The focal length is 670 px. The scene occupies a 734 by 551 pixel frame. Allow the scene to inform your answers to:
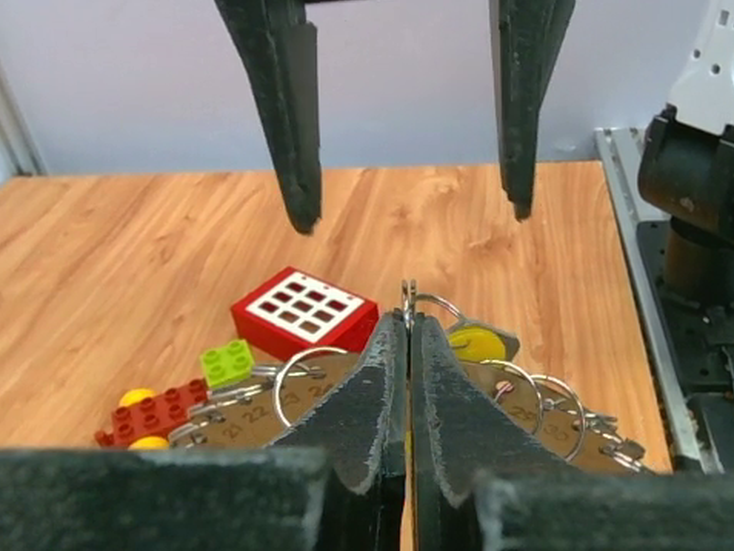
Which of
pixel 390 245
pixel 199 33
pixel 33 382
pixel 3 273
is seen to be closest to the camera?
pixel 33 382

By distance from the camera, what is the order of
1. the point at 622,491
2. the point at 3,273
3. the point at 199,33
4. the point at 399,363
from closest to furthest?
the point at 622,491 < the point at 399,363 < the point at 3,273 < the point at 199,33

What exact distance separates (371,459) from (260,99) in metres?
0.102

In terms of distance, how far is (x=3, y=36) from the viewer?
2.644 feet

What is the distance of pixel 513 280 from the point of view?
0.548 m

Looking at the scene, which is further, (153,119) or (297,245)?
(153,119)

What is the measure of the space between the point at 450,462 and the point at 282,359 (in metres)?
0.434

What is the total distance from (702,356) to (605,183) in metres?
0.260

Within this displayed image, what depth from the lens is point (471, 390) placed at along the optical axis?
101mm

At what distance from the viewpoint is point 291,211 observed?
0.162 m

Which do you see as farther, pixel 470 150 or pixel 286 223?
pixel 470 150

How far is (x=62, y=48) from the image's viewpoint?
2.633 ft

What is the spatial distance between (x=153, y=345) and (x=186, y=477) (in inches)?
21.14

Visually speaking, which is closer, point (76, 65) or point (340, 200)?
point (340, 200)

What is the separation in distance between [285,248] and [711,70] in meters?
0.393

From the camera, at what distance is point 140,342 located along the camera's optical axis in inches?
21.76

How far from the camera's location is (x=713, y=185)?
40.0cm

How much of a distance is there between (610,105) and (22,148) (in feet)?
2.407

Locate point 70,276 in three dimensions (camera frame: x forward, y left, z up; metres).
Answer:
(0.646, 0.277, 0.000)

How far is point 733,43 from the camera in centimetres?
37.2

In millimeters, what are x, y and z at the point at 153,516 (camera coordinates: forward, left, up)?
(33, 10, -12)

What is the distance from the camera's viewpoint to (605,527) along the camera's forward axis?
0.104 ft

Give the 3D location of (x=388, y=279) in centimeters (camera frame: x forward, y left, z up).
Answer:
(57.4, -2.0, -0.3)
